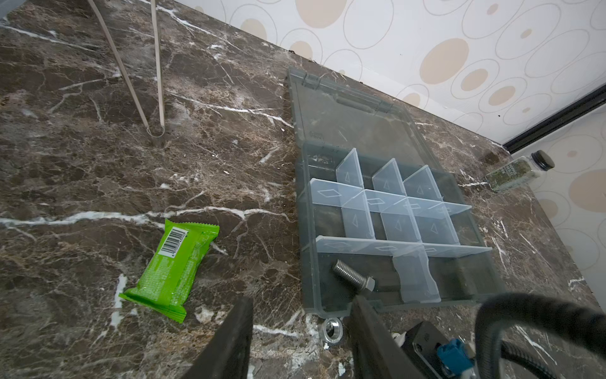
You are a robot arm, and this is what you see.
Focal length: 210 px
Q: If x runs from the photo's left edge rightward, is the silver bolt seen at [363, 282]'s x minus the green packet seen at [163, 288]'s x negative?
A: no
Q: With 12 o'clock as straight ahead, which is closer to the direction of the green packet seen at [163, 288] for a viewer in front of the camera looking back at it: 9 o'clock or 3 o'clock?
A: 3 o'clock
